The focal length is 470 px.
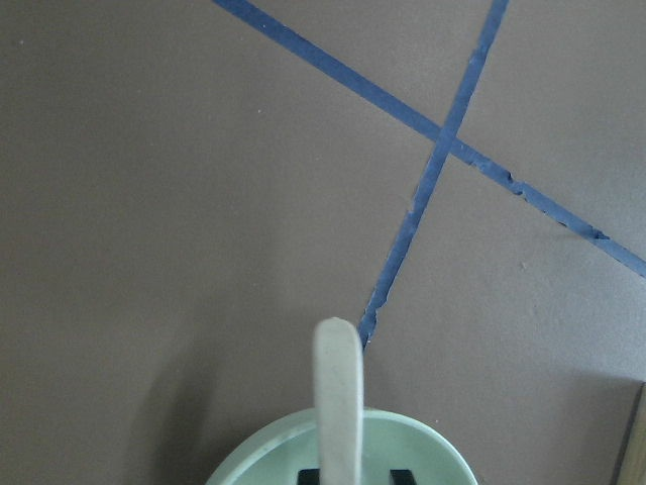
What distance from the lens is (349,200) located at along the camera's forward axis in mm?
244

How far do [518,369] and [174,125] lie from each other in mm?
235

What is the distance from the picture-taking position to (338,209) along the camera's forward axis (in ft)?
0.793

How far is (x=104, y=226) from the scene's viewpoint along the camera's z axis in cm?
20.4

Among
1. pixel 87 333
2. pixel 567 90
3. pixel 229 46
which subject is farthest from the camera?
pixel 567 90

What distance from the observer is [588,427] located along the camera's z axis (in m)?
0.301

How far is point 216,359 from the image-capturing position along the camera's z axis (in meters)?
0.220

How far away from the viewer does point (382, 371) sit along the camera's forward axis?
0.250 m

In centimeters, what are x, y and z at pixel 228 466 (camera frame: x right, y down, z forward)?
(-3.7, 8.5, 18.1)

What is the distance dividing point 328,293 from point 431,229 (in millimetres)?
70

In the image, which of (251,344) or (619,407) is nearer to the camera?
(251,344)

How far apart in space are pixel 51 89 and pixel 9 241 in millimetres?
66

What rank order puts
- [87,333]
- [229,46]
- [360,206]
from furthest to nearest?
[360,206] > [229,46] > [87,333]

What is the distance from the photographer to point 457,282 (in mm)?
266

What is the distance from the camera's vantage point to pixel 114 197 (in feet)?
0.675

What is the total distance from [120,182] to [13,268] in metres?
0.055

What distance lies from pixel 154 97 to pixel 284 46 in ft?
0.223

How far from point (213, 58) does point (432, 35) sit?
0.403 ft

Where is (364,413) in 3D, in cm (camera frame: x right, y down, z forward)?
(1.6, 6.6, 18.5)

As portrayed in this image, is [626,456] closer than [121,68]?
No

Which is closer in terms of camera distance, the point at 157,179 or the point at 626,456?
the point at 157,179

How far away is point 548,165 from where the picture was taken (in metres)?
0.290

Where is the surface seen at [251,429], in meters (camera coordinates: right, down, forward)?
(-0.034, 0.089, 0.226)
